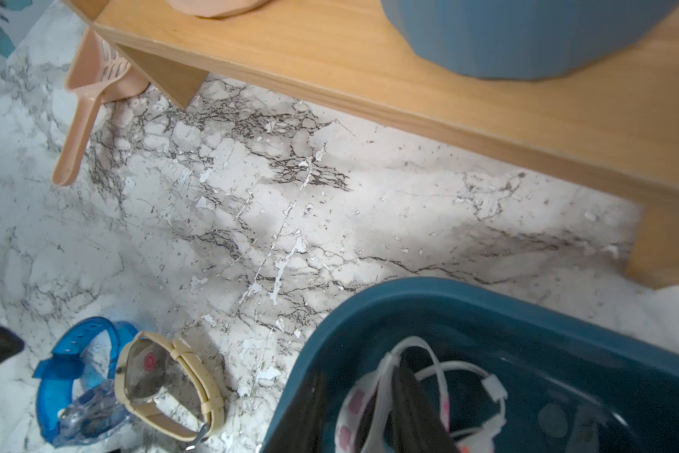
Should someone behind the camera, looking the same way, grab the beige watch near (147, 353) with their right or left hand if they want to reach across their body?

right

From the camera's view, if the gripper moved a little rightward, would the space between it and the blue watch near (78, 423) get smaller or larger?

larger

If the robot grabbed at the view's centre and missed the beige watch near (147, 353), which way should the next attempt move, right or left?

left

